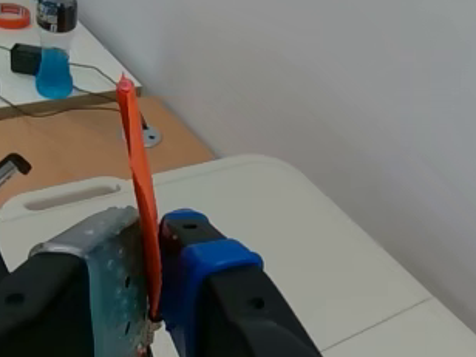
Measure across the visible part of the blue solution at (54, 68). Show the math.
Physical size ≈ 9.0 cm
Edges: (54, 48), (54, 98)
Size in pixels = 98 − 48 = 50 px
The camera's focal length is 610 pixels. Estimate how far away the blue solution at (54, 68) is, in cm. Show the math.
Depth = focal length × physical size ÷ size in pixels = 610 × 9.0 ÷ 50 = 109.8 cm
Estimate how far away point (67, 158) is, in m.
1.014
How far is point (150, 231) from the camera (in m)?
0.120
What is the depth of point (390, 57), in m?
0.733
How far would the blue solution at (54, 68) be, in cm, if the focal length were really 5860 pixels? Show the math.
Depth = focal length × physical size ÷ size in pixels = 5860 × 9.0 ÷ 50 = 1054.8 cm
